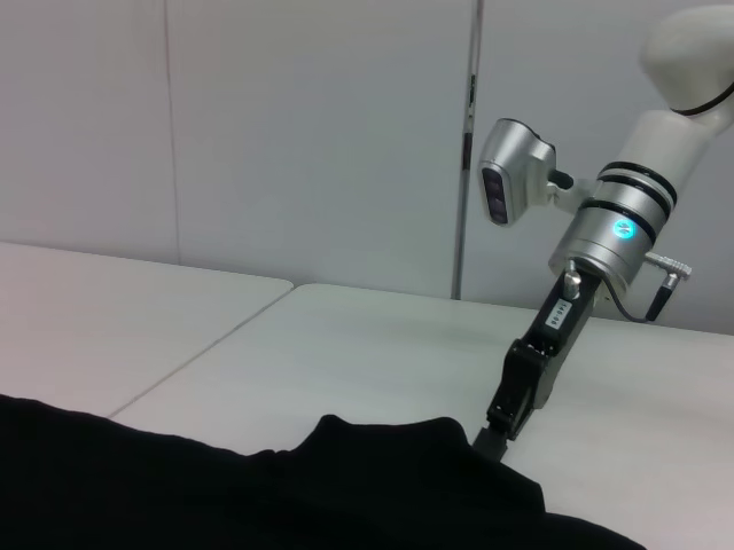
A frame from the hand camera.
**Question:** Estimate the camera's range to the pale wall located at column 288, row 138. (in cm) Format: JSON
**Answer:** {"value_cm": 85.3}

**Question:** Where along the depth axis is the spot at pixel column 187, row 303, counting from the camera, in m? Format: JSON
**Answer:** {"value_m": 0.801}

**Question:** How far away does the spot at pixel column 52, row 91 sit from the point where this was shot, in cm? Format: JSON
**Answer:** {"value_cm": 91.9}

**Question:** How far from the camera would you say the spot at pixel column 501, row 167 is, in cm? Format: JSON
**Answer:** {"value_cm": 50.7}

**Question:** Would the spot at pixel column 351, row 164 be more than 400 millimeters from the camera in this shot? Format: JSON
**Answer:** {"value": true}

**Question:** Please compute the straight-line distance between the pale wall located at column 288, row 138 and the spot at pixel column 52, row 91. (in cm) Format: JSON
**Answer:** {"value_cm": 32.8}

